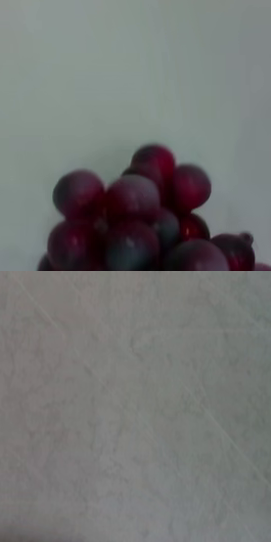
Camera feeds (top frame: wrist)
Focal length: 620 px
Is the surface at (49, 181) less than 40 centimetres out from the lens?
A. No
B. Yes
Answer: B. Yes
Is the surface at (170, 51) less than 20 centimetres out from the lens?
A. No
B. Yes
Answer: A. No
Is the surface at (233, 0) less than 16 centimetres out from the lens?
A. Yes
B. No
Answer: B. No
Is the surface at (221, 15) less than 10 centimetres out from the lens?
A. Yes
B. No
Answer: B. No
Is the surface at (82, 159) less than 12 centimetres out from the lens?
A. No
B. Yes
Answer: A. No
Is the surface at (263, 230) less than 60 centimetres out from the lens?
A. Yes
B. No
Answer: A. Yes
